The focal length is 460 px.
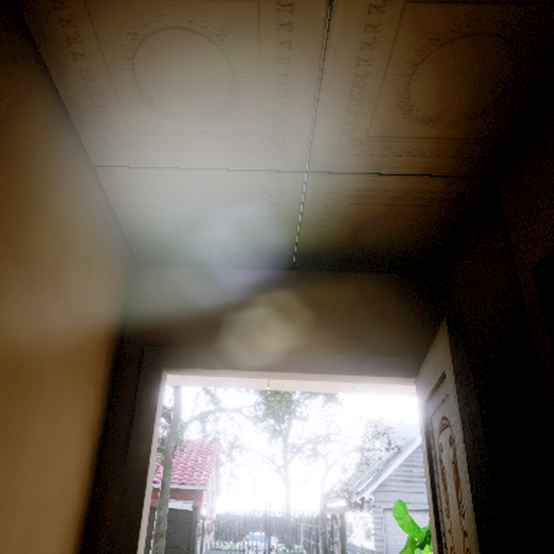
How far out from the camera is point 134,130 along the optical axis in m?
1.93

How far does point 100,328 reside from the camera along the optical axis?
89.7 inches

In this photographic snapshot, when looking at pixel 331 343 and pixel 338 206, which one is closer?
pixel 338 206

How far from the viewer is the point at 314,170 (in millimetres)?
2143

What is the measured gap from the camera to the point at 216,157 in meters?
2.07

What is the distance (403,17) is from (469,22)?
0.21 metres

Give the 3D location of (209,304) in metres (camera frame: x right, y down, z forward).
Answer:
(-0.42, 0.17, 2.80)

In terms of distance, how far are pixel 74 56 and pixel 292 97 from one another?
0.80 m

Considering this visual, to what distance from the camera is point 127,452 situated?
2.37m

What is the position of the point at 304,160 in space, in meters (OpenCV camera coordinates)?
(0.11, -0.51, 2.09)

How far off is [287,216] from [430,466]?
4.77ft

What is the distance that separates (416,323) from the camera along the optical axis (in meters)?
2.80

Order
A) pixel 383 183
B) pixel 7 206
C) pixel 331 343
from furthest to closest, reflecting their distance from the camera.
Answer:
pixel 331 343 → pixel 383 183 → pixel 7 206

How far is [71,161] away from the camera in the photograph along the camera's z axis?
6.25ft

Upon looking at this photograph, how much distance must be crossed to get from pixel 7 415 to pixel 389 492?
25.0 meters

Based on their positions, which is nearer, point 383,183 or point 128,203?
point 383,183

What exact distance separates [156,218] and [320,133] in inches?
40.6

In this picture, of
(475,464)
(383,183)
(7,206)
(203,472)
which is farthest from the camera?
(203,472)

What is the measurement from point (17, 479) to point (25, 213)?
3.02ft

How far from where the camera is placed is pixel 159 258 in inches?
113

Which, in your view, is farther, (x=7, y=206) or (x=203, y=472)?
(x=203, y=472)

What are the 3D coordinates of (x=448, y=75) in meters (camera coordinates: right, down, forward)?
(0.60, -0.71, 1.70)

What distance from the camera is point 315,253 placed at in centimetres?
279
